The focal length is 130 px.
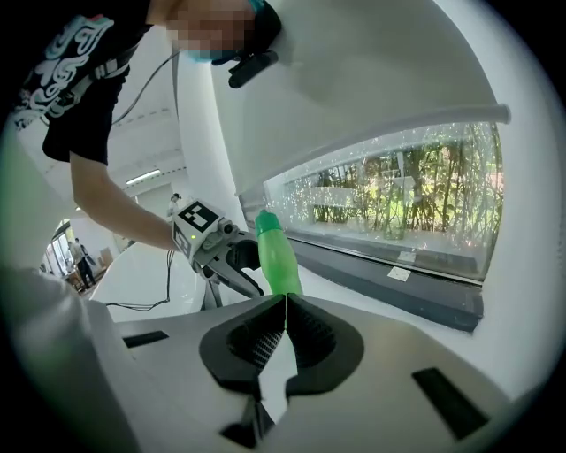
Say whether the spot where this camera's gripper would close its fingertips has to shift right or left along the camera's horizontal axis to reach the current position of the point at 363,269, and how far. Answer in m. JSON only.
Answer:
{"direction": "right", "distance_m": 0.184}

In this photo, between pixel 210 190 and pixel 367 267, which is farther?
pixel 210 190

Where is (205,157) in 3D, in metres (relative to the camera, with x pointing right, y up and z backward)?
(-0.366, 0.324, -0.534)

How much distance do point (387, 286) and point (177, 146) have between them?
466.3cm

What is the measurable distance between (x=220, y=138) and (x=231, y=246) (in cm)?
59.6

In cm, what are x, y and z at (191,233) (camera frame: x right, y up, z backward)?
(-13.9, -1.1, -17.9)

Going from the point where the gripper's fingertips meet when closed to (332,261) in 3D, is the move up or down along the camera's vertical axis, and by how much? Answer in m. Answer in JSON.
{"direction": "down", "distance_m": 0.040}

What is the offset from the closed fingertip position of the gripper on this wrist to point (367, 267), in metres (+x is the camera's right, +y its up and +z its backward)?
(0.194, -0.040, -0.155)

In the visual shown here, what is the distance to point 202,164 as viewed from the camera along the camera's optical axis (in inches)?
21.06

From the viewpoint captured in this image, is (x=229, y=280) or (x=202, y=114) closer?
(x=229, y=280)

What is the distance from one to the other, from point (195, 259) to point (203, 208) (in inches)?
3.65

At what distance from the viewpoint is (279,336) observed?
0.09 metres

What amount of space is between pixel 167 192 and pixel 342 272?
6.70 meters

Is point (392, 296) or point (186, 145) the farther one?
point (186, 145)

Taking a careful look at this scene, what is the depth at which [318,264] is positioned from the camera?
35.2cm

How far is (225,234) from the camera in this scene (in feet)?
0.75

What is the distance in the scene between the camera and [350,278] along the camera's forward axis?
0.27m

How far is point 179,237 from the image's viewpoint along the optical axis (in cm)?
18.4

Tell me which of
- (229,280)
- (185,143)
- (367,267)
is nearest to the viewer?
(229,280)

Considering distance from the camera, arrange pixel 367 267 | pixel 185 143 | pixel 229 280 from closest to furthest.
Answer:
pixel 229 280, pixel 367 267, pixel 185 143

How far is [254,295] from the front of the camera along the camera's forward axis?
17.0 cm

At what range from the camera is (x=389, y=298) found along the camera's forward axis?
192 millimetres

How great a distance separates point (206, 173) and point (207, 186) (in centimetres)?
5.9

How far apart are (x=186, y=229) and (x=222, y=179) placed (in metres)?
0.50

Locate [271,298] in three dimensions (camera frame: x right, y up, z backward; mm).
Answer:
(-9, -57, -97)

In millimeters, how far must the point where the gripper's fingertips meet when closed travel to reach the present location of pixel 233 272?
108

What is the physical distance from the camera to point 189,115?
1.473ft
